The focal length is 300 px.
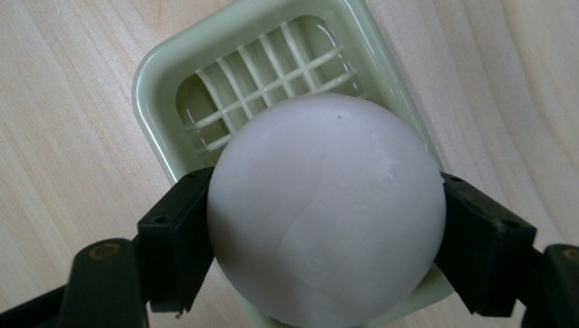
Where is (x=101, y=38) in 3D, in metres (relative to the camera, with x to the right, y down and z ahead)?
(-0.083, -0.055, 0.130)

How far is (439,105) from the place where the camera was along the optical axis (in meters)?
0.126

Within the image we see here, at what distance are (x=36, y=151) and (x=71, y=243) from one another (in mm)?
47

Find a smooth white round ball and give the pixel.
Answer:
(325, 211)

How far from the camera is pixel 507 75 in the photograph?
0.123 m

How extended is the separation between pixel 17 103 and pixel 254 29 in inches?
4.72

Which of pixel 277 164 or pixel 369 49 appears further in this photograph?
pixel 369 49

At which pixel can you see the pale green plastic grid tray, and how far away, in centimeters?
[273, 62], 10.4 centimeters

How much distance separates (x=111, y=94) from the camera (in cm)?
13.3

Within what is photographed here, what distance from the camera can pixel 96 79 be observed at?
0.434 ft

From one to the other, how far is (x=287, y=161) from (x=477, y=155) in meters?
0.101

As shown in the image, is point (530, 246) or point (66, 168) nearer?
point (530, 246)

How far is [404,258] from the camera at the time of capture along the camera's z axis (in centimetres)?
7.3

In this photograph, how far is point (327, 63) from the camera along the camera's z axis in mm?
107

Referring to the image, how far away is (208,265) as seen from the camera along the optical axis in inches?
3.37

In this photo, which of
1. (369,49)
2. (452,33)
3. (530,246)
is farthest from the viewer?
(452,33)

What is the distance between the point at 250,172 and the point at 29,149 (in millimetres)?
130

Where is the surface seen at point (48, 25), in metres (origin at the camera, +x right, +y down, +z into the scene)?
(-0.106, -0.061, 0.130)

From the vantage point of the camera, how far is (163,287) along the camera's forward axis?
6.8 cm
